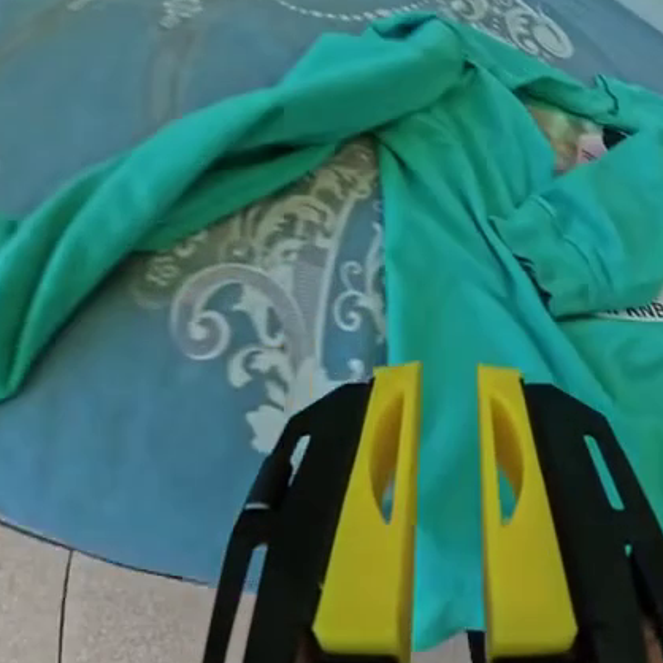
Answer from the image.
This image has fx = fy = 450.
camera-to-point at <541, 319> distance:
312 mm
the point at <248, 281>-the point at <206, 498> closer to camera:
The point at <206, 498>
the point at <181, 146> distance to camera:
267 mm
